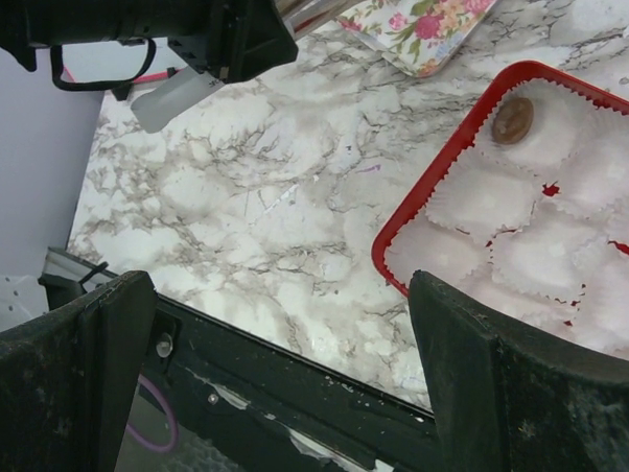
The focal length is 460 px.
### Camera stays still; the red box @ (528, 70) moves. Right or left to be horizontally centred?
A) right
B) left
B

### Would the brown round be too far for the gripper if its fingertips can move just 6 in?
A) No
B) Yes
B

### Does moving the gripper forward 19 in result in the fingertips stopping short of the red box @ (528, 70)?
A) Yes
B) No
B

